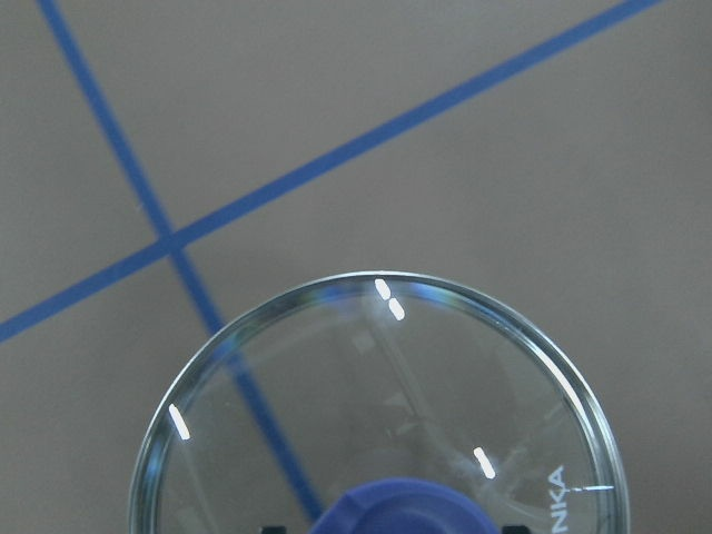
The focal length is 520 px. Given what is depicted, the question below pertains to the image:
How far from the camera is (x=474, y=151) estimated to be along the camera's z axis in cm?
28.9

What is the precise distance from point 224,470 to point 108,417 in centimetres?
7.0

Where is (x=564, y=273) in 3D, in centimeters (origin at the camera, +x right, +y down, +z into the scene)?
(11.4, 0.2, 28.3)

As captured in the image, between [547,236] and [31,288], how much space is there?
289 millimetres

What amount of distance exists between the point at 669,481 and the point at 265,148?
0.934 ft

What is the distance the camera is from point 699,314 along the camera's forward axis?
11.04 inches

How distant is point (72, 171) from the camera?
0.963 feet

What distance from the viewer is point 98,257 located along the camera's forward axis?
28.9 cm

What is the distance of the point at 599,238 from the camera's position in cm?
28.4

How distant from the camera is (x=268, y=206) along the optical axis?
0.949ft

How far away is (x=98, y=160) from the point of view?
294 millimetres

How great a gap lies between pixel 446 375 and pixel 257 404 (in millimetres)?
104

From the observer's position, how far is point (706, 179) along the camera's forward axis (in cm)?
28.5

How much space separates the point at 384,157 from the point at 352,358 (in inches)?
4.47

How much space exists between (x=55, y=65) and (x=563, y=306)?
321 mm

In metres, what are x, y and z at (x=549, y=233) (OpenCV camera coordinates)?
(0.107, -0.020, 0.285)

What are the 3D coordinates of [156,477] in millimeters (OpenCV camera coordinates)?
(-78, 82, 202)

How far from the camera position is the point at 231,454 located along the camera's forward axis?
0.277 m
